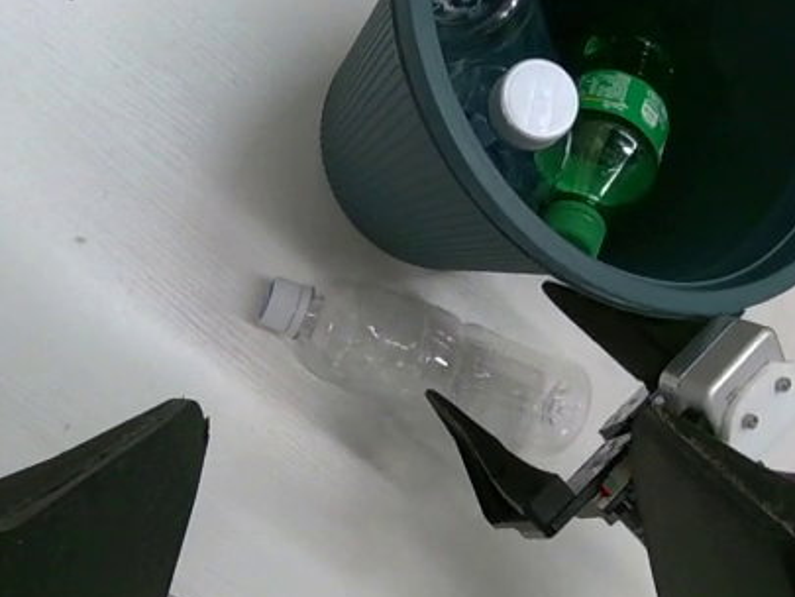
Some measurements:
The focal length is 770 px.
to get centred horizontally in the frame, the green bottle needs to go left.
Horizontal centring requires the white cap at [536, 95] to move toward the left.
